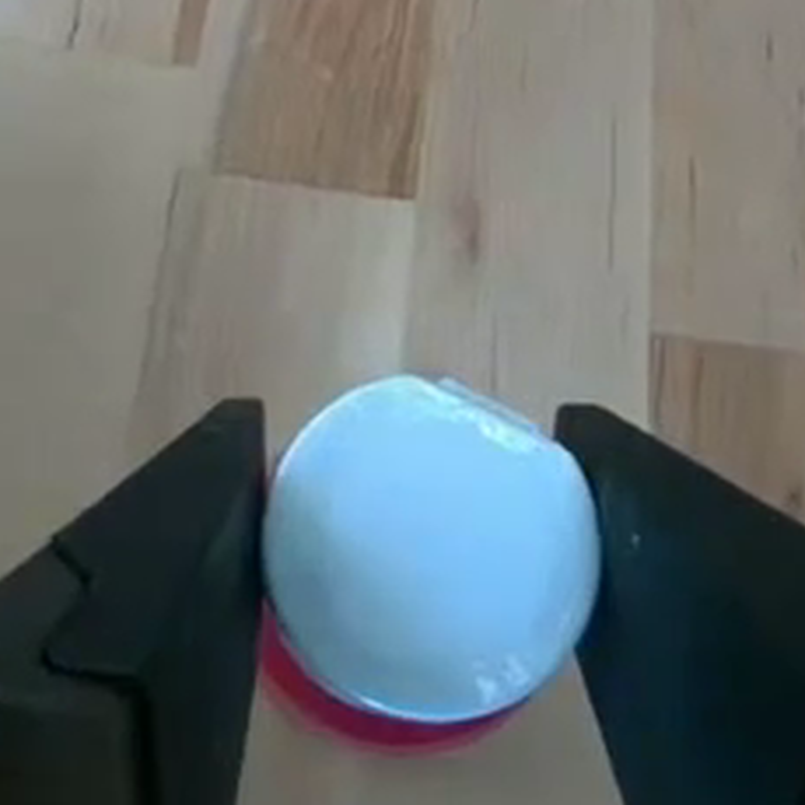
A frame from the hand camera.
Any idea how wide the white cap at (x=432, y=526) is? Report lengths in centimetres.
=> ~2.6 centimetres
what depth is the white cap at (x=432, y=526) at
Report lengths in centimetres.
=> ~8.6 centimetres
